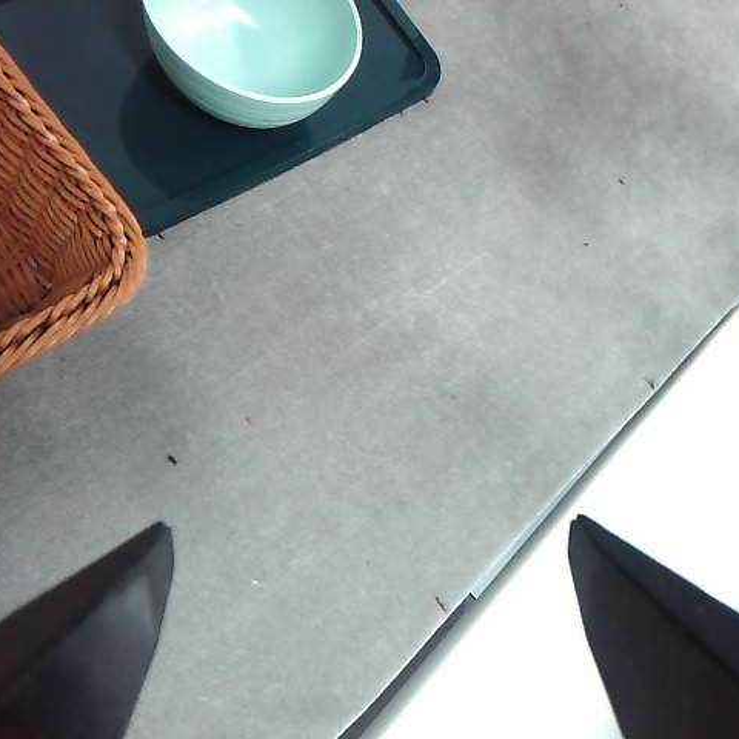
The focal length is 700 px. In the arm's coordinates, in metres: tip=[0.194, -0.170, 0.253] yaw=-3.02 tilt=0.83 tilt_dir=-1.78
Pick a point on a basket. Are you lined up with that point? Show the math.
Basket: pixel (8, 262)
Going straight down, the gripper lands at: (212, 629)
Offset right in the image ≈ -0.112 m
Offset up in the image ≈ 0.162 m
Image right, in the arm's axes = (cos(yaw), sin(yaw)) = (cos(-3.02), sin(-3.02)) = (-0.993, -0.121)
Image up, in the arm's axes = (-sin(yaw), cos(yaw)) = (0.121, -0.993)
Move = offset right * image right + offset up * image up = -0.112 * (-0.993, -0.121) + 0.162 * (0.121, -0.993) = (0.131, -0.147) m
Target = tip + move = (0.194, -0.170) + (0.131, -0.147) = (0.325, -0.317) m
Distance to move = sqrt(0.131^2 + (-0.147)^2) = 0.197 m
Lined up (within 0.02 m)? 0.197 >= 0.02, so no
